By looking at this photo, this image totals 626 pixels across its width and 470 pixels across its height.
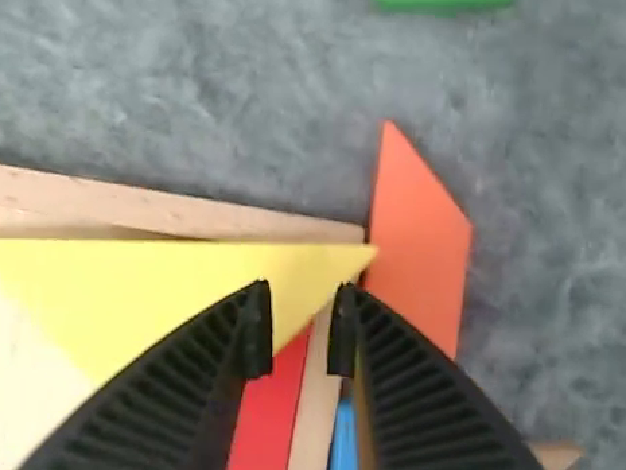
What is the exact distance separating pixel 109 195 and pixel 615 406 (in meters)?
0.146

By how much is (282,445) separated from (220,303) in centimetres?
5.6

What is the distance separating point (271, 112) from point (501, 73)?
2.54 inches

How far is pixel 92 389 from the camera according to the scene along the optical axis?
0.156 meters

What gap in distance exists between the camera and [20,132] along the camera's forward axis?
0.152 meters

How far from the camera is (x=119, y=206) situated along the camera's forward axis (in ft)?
0.486

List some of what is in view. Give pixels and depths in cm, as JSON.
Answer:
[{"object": "yellow triangle", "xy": [146, 288], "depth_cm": 14.8}]

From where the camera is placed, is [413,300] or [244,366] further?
[413,300]

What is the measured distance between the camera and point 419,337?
0.363 ft

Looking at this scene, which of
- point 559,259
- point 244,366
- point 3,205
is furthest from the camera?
point 559,259

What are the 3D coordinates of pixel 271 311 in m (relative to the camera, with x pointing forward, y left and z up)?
(0.124, 0.008, -0.016)

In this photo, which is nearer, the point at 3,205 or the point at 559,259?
the point at 3,205

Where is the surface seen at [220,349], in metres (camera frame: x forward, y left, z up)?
(0.109, 0.016, -0.020)

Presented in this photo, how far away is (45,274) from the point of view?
147 mm

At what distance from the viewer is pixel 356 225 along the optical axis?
6.36 inches

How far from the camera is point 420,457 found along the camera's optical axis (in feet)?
0.279

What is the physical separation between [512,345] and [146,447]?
112mm

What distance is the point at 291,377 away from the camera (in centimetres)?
15.6
